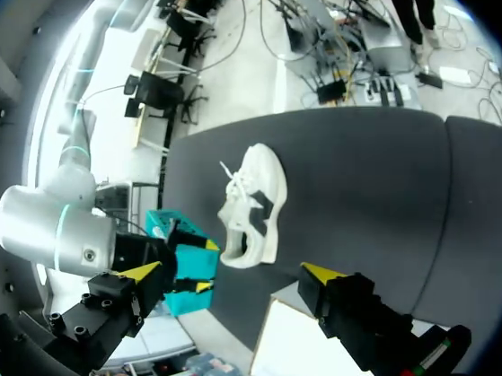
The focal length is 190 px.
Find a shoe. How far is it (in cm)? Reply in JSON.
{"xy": [256, 189], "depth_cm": 39.7}
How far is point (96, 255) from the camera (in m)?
0.188
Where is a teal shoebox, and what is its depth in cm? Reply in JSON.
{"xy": [197, 261], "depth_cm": 56.2}
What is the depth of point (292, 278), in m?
0.386
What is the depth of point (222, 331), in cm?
183.8
